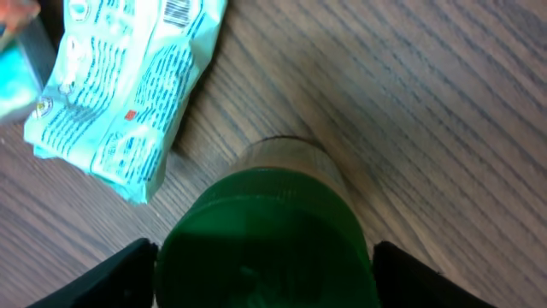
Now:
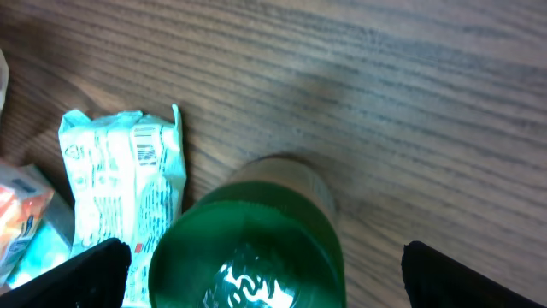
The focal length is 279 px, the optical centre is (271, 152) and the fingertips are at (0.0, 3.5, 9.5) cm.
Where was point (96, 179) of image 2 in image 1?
[102, 15]
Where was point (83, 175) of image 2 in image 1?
[86, 4]
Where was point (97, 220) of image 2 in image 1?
[87, 67]
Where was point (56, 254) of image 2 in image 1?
[21, 87]
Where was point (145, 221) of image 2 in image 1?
[149, 87]
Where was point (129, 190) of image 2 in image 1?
[140, 45]
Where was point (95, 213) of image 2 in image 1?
[87, 57]
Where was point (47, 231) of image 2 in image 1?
[17, 56]
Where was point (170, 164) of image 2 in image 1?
[202, 33]
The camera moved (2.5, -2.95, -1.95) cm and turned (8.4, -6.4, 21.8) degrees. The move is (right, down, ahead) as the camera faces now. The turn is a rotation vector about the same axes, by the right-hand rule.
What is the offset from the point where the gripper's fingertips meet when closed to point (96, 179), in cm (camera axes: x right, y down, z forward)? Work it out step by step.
Match in image 1: (102, 15)
Lens distortion: small
Corrected for the turn = (102, 15) rotated by (-8.4, 6.4, -21.8) degrees = (120, 127)
Disparity in y = 127 - 179 = -52 px
Pixels from centre = 127 - 152 = -25 px
Depth = (focal length · move down - pixels from centre · move ahead) / disparity = (279 · (-2.95) - (-25) · (-1.95)) / (-52) = (-823.05 - 48.75) / (-52) = -871.8 / (-52) = 16.8 cm
Right of the camera ≈ -10.7 cm
Down from the camera ≈ 1.6 cm
Offset = (right, down, depth) - fingertips = (-10.7, 1.6, 16.8) - (0.0, 3.5, 9.5) = (-10.7, -1.9, 7.3) cm
Between the fingers? no
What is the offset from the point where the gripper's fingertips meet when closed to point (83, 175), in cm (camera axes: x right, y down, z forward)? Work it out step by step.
Match in image 1: (86, 4)
Lens distortion: small
Corrected for the turn = (86, 4) rotated by (-8.4, 6.4, -21.8) degrees = (105, 123)
Disparity in y = 123 - 175 = -52 px
Pixels from centre = 123 - 152 = -29 px
Depth = (focal length · move down - pixels from centre · move ahead) / disparity = (279 · (-2.95) - (-29) · (-1.95)) / (-52) = (-823.05 - 56.55) / (-52) = -879.6 / (-52) = 16.9 cm
Right of the camera = (x - centre x) · depth / focal length = (83 - 271) · 16.9 / 279 = -11.4 cm
Down from the camera = (y - centre y) · depth / focal length = (175 - 152) · 16.9 / 279 = 1.4 cm
Offset = (right, down, depth) - fingertips = (-11.4, 1.4, 16.9) - (0.0, 3.5, 9.5) = (-11.4, -2.1, 7.4) cm
Between the fingers? no
